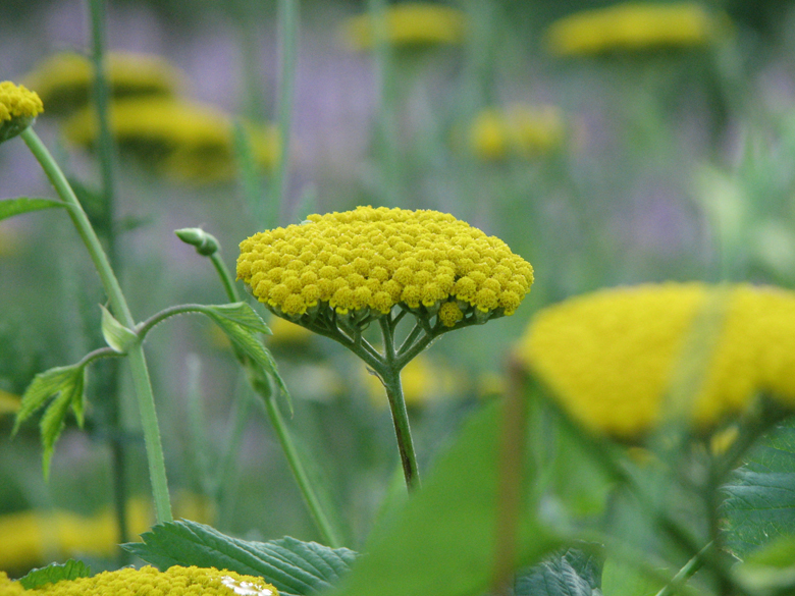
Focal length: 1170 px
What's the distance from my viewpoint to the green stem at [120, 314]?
about 36.6 cm

